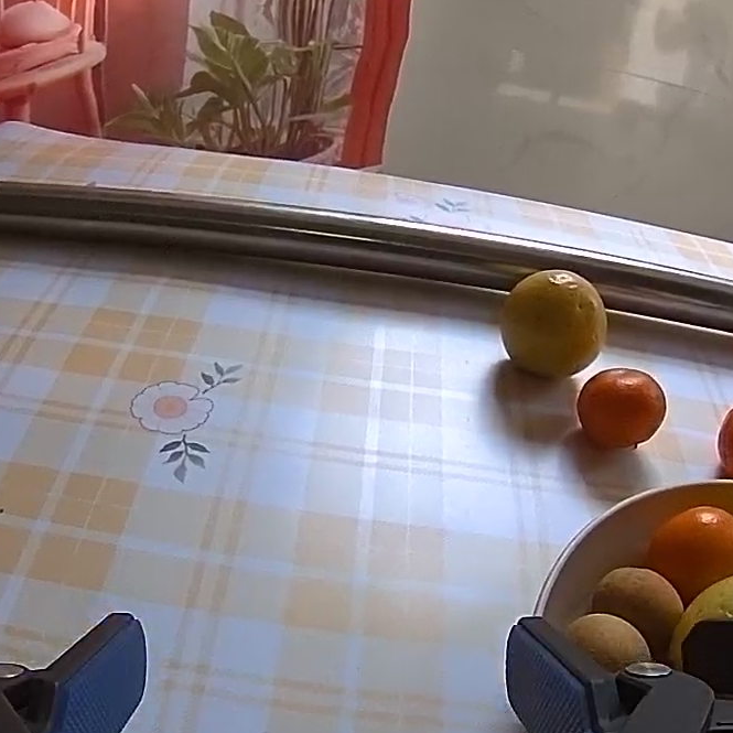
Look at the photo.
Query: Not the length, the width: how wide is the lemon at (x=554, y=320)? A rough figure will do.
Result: Something like 0.04 m.
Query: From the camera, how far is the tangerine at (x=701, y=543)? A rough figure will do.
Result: Approximately 0.24 m.
